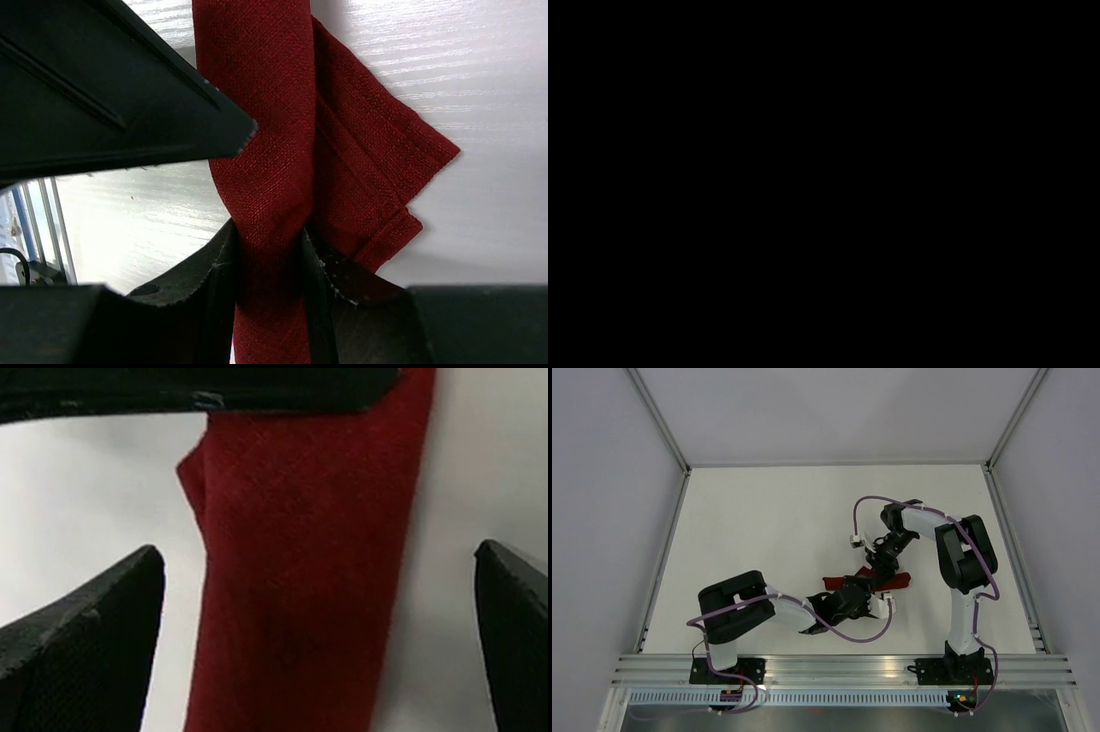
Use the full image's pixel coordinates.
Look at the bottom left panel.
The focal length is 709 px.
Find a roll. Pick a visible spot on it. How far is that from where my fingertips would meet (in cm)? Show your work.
Where the fingertips would meet: pixel (313, 558), depth ≈ 14.9 cm
Roll: pixel (312, 576), depth ≈ 15.1 cm
Ahead = object depth - fingertip depth = 15.1 - 14.9 = 0.2 cm
Right of the fingertips ≈ 0.0 cm
Down from the fingertips ≈ 0.4 cm
Distance = √(ahead² + right² + down²) = √(0.2² + 0.0² + 0.4²) = 0.4 cm
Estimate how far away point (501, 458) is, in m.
0.150
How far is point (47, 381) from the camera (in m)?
0.107
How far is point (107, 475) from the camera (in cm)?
24.8
